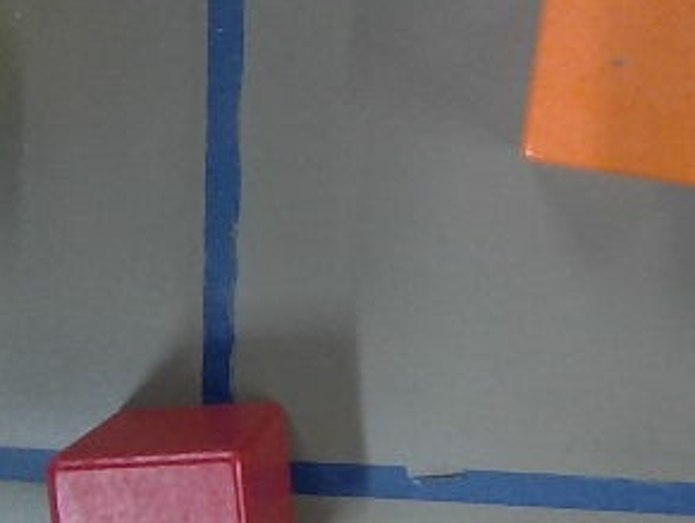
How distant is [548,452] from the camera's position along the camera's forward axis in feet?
1.009

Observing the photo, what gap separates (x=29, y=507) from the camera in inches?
13.07

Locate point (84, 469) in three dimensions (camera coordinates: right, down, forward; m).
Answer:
(-0.062, 0.050, 0.275)

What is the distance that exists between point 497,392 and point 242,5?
12.7cm

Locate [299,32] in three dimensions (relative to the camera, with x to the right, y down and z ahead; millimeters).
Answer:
(-13, -62, 303)

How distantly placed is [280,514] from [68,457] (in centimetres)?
5.9

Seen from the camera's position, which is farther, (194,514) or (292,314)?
(292,314)

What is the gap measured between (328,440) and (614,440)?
81 millimetres

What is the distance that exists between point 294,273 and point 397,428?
0.052m

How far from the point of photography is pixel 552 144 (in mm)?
249

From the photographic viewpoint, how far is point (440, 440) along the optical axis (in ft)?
1.023

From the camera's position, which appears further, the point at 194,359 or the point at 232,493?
the point at 194,359

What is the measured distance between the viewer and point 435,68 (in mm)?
298

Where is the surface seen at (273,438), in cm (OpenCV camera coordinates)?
(-2.0, 4.8, 30.3)

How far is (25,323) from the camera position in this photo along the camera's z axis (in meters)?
0.325

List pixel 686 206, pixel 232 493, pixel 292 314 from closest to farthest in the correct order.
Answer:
pixel 232 493
pixel 686 206
pixel 292 314

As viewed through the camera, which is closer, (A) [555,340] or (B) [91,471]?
(B) [91,471]

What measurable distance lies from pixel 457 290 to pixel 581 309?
3.5 centimetres

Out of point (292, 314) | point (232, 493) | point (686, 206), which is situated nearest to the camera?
point (232, 493)

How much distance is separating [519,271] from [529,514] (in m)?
0.070

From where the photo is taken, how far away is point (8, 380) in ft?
1.076

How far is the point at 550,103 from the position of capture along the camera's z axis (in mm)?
248

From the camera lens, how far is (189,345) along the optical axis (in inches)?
12.56
